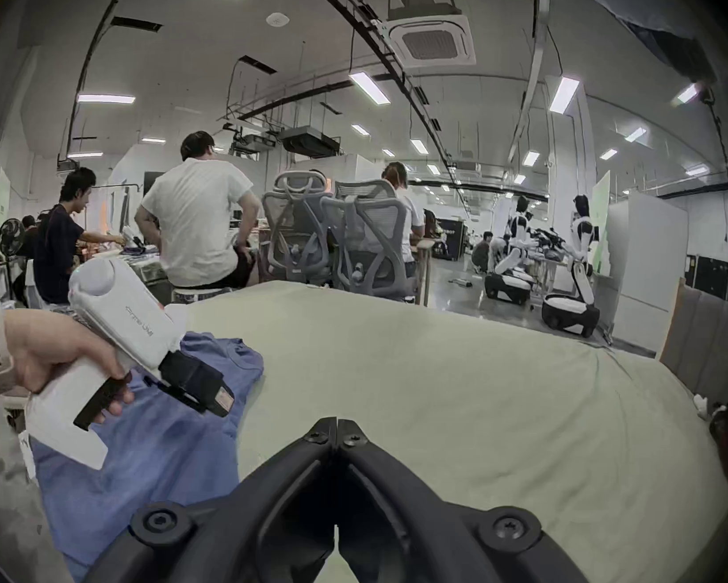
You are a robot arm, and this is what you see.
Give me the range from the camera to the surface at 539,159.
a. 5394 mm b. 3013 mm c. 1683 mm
a
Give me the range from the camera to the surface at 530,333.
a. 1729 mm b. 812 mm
b
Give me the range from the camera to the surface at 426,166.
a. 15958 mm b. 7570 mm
b
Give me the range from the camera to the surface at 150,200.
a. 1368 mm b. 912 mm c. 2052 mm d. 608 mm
b
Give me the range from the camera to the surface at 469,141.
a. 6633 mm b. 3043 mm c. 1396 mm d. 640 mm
a
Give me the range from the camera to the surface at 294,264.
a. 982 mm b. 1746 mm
b
